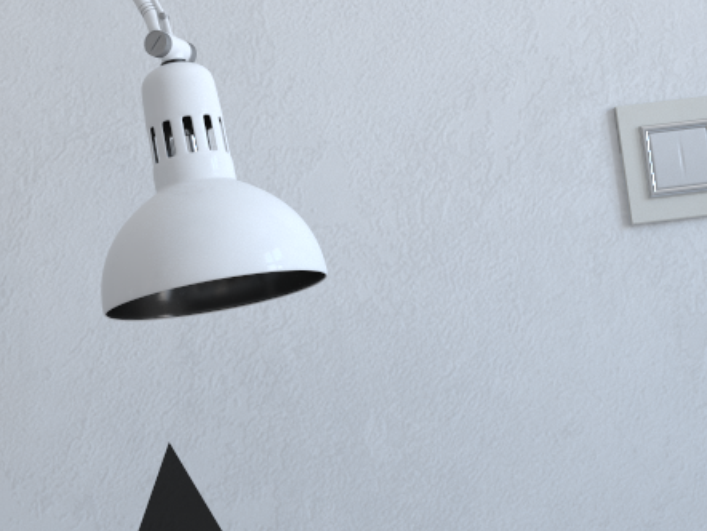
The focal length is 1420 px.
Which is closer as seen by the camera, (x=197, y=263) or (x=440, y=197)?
(x=197, y=263)

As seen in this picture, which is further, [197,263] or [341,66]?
[341,66]

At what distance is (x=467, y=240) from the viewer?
4.94ft

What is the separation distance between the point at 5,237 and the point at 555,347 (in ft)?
1.94

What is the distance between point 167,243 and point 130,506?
0.40 metres

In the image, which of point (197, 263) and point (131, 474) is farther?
point (131, 474)

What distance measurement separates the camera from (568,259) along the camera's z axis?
151 cm

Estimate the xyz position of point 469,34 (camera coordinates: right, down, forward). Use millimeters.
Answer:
(125, -247, 1537)

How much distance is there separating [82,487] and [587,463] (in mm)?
528

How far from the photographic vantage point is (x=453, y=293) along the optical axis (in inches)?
59.0

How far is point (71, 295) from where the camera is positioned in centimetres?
149

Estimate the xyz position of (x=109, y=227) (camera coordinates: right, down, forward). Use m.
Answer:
(-0.26, -0.04, 1.50)

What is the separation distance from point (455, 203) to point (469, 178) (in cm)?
3

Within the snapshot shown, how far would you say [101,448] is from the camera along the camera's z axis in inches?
57.9

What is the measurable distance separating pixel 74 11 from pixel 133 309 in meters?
0.39

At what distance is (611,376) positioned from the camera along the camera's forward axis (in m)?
1.49

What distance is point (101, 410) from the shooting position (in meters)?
1.48

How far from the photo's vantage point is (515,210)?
1512 millimetres

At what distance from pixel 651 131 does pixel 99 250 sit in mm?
598

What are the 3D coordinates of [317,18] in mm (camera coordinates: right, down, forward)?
(-38, -264, 1535)

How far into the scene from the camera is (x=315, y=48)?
153 centimetres
